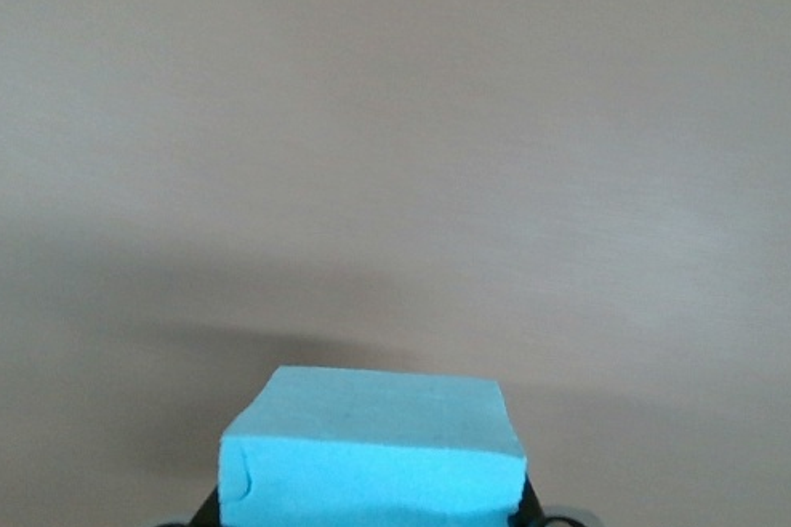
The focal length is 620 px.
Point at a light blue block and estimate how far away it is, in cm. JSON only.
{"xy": [372, 484], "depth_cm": 12.1}
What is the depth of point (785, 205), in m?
0.287
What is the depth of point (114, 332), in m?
0.279
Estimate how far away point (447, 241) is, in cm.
28.4
